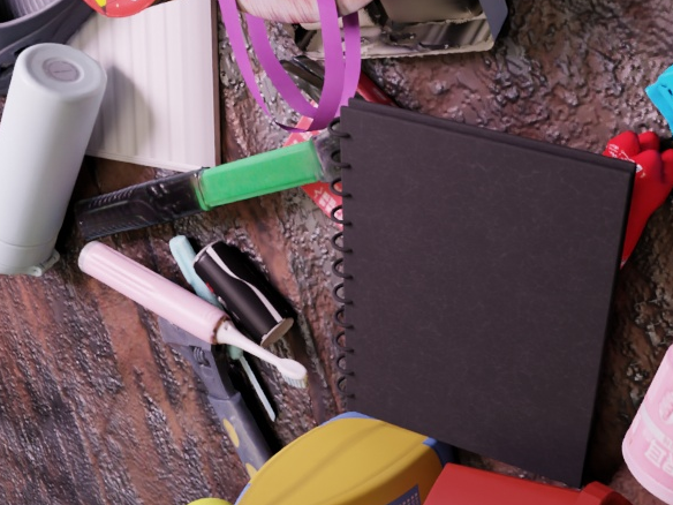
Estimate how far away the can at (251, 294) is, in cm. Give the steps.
Edges: (204, 247), (282, 337)
Actual size ≈ 8.6 cm
Size in the image = √((282 − 204)² + (337 − 247)²) = 119 px
Focal length ≈ 1060 px
Distance = focal length × actual size / size in the image = 1060 × 8.6 / 119 = 76.6 cm
